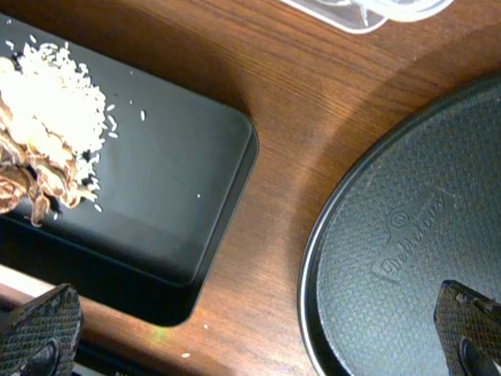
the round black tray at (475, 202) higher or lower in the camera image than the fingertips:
higher
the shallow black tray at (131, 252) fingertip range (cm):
24.9
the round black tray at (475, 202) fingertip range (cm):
23.5
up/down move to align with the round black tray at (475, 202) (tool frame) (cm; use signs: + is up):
-6.5
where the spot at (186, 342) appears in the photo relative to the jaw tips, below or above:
below
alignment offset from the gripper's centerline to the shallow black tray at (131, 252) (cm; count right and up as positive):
(-11.2, -12.8)
